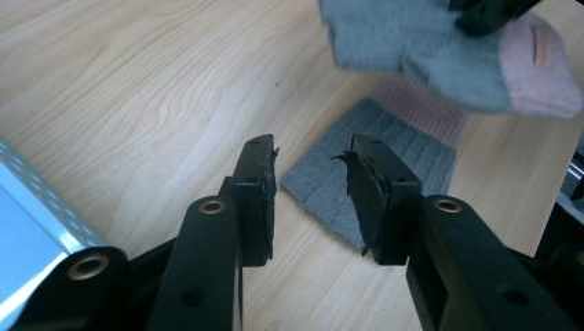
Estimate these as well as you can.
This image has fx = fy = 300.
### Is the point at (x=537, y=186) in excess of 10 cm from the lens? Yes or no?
yes

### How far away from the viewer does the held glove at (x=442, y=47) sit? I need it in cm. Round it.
Looks like 15 cm.

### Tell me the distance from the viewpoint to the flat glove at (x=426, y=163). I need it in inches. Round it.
Depth: 9 in.

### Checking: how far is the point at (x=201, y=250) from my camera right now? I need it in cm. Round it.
The depth is 6 cm.

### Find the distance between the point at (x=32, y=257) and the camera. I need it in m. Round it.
I'd say 0.17 m.

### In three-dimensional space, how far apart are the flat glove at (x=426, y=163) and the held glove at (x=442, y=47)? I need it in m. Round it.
Best guess: 0.10 m.

